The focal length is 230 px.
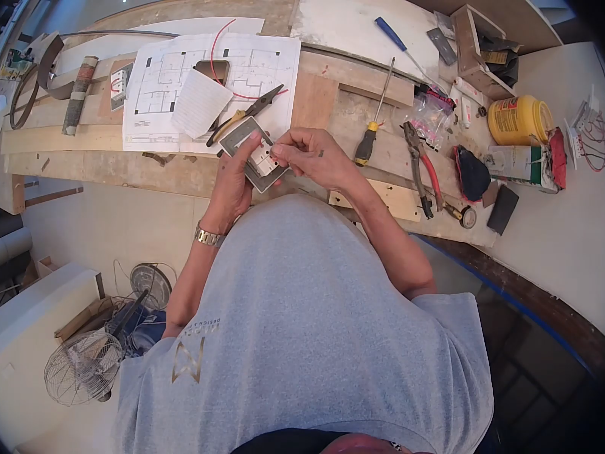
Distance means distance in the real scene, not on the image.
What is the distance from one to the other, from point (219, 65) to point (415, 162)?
49.1cm

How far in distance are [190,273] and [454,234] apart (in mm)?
716

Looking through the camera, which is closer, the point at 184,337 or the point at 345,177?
the point at 184,337

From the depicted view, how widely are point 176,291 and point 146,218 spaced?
1.540m

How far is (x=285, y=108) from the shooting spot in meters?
0.435

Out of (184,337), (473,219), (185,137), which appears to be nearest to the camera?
(184,337)

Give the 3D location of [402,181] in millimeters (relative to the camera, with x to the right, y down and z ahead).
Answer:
(261, -116, 557)

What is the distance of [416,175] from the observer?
491 millimetres

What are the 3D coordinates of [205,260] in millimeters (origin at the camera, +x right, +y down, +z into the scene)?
(-163, 58, 365)

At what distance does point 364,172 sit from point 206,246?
38.9 cm

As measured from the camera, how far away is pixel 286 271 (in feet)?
0.864

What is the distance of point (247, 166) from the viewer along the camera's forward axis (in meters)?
0.378

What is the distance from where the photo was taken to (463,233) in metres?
0.621

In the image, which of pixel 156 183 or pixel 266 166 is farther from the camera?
pixel 156 183

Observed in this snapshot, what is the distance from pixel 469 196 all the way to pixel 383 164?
11.32 inches

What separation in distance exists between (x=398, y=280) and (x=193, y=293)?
363 mm

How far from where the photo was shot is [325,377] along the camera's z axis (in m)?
0.164

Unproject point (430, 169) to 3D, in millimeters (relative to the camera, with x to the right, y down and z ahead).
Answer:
(311, -138, 490)

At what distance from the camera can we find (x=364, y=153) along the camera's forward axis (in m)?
0.456

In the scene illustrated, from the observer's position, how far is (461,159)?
0.491 metres

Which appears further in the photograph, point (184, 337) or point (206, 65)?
point (206, 65)

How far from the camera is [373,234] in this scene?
37.5 centimetres

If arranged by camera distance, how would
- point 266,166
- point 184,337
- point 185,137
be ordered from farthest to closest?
point 185,137
point 266,166
point 184,337
